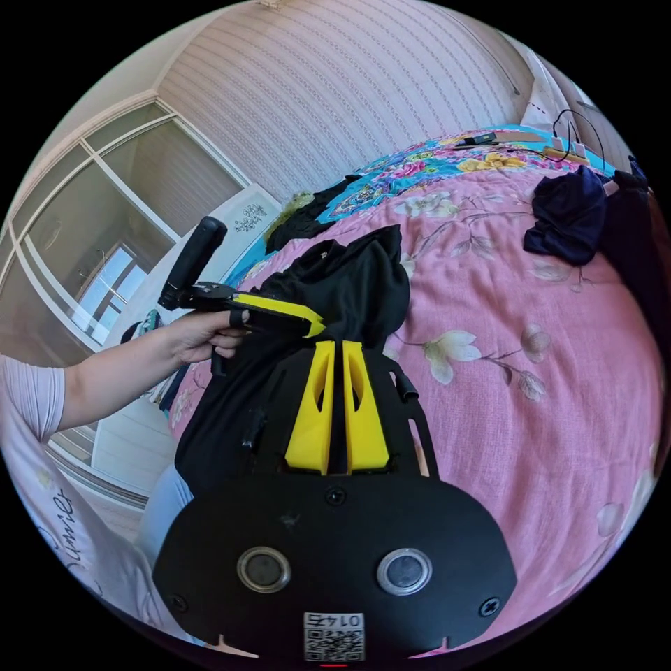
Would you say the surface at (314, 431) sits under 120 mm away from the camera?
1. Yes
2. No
1
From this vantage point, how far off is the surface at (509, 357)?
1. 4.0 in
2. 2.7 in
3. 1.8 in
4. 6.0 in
4
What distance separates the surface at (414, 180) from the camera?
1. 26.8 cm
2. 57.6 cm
2
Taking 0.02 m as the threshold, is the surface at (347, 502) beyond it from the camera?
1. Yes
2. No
1
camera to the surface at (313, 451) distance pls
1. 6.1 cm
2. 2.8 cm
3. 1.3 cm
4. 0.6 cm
1
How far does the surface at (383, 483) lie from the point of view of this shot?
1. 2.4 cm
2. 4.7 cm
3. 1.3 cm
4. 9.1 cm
2
